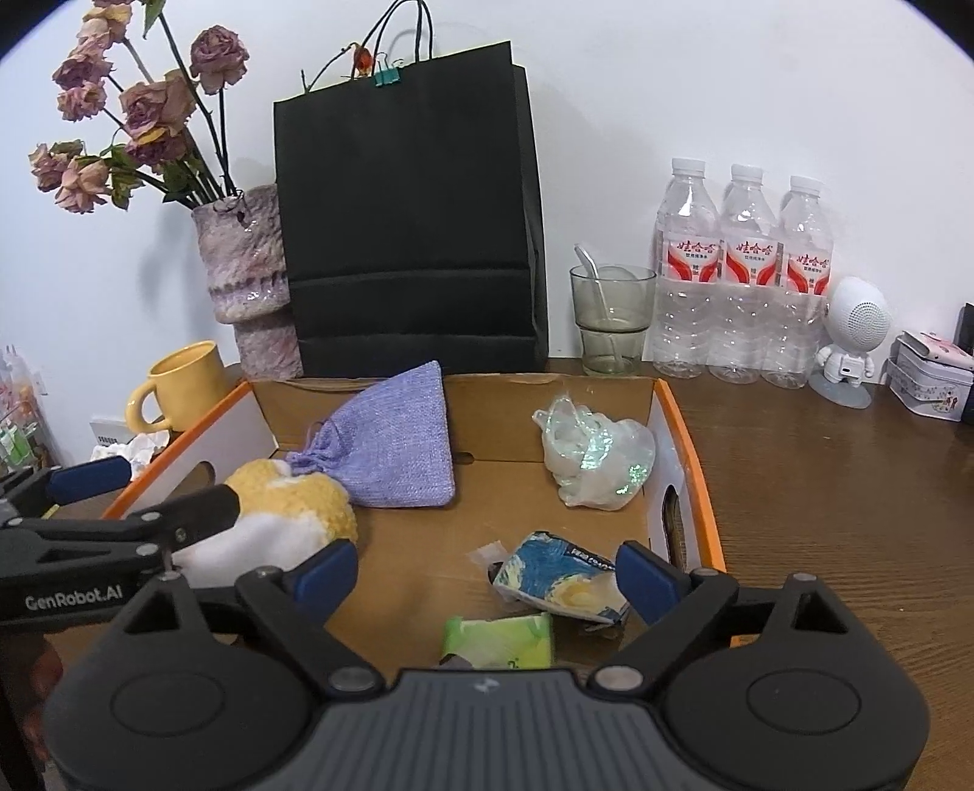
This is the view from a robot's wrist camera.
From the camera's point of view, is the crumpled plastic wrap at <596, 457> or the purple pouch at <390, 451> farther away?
the purple pouch
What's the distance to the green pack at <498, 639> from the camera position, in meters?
0.193 m
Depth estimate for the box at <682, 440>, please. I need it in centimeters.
22.7 cm
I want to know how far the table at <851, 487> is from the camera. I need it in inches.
10.8 in
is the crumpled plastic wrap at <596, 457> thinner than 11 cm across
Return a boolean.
true
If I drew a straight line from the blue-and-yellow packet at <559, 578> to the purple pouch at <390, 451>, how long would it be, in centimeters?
14.4 cm
